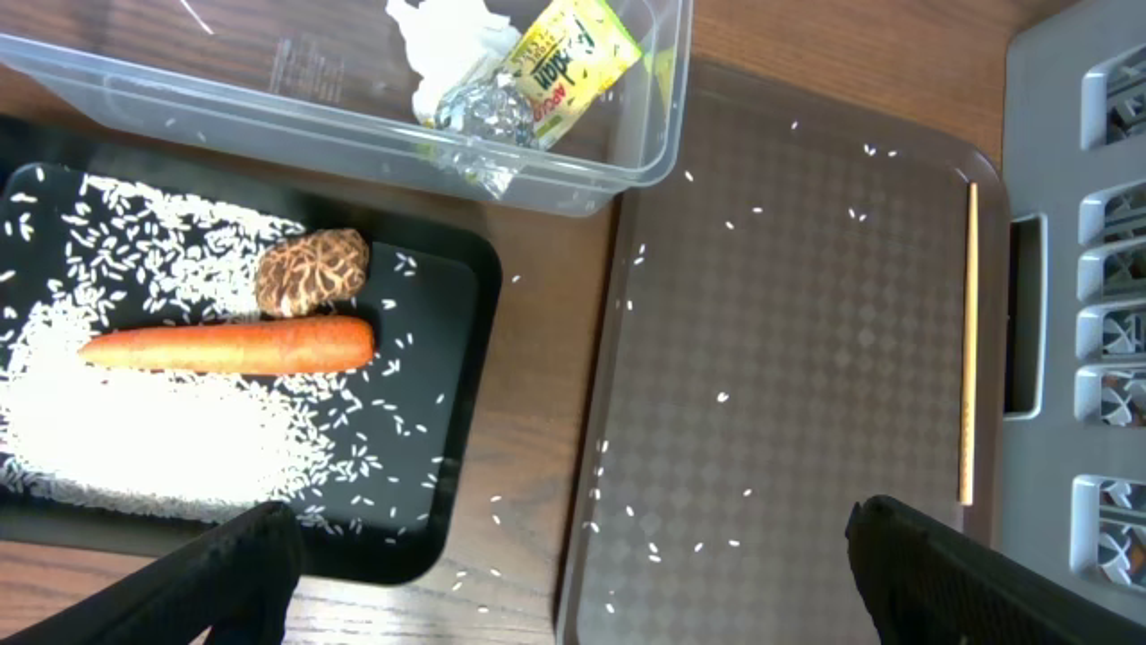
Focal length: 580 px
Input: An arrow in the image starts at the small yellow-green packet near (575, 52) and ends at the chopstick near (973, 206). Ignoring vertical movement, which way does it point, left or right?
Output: right
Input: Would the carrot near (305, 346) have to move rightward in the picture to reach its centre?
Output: yes
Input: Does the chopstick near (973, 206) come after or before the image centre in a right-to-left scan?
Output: before
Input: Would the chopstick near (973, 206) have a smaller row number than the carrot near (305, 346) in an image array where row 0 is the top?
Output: yes
